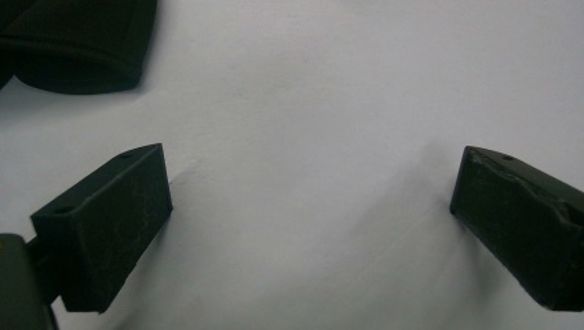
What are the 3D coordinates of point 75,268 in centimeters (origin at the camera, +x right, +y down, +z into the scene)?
(-4.1, 2.0, 5.7)

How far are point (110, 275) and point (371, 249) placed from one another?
7.0cm

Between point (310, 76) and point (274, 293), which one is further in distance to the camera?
point (310, 76)

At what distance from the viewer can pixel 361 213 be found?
0.322ft

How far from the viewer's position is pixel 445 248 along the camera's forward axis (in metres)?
0.094

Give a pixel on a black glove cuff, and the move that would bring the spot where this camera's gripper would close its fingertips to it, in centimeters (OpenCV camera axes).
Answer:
(76, 41), offset (-8.2, -4.3, -1.2)

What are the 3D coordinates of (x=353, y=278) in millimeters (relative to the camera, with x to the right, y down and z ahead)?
(18, 34, 90)

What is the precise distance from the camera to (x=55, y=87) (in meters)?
0.111

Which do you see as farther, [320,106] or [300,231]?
[320,106]

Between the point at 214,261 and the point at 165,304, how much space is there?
0.017 m

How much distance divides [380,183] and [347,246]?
0.082ft

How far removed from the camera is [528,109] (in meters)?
0.119

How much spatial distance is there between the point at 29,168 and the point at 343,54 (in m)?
0.124

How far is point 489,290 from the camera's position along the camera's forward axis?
90mm

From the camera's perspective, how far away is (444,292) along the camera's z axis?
0.292 ft

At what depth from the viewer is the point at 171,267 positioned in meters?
0.089

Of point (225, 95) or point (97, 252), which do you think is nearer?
point (97, 252)

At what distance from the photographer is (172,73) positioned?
0.119m
